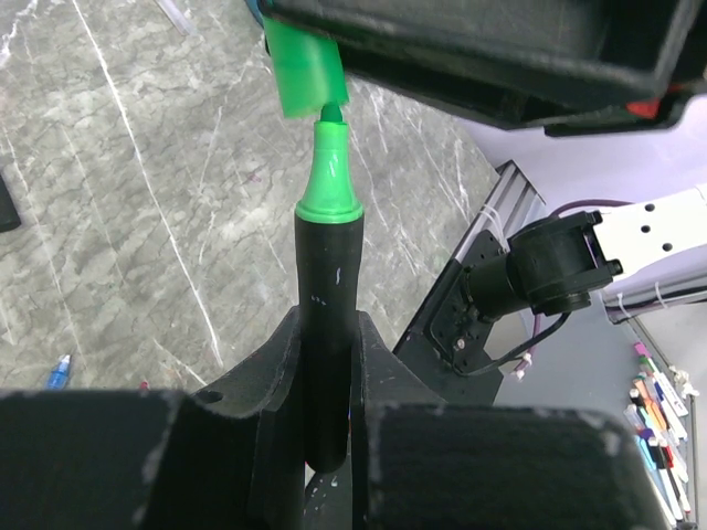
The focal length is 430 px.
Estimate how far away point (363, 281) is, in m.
0.408
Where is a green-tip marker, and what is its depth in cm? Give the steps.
Pixel: (305, 60)
Opposite edges: (296, 245), (362, 239)
Size in pixels = sqrt((362 - 296)**2 + (245 - 239)**2) = 66 px
Physical size ~ 1.5 cm
Depth = focal length * physical size / size in pixels = 430 * 1.5 / 66 = 9.8 cm
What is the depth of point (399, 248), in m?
0.454
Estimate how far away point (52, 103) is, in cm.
29.4
